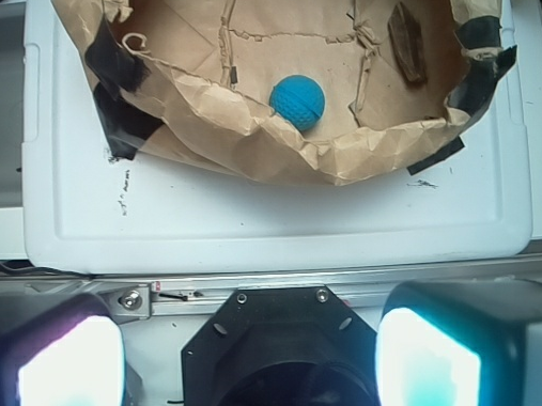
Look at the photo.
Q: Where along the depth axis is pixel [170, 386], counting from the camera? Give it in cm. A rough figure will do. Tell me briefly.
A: Relative to the camera, pixel [170, 386] sits at a depth of 27cm.
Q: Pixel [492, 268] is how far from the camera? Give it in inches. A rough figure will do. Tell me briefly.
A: The range from the camera to pixel [492, 268] is 12in.
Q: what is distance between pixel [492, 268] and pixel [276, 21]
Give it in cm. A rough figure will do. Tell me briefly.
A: The distance separating pixel [492, 268] and pixel [276, 21] is roughly 27cm.
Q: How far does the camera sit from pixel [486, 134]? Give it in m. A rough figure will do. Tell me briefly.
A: In this image, the depth of pixel [486, 134] is roughly 0.30m.
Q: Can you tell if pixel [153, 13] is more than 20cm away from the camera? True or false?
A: true
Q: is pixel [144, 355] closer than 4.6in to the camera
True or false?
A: false
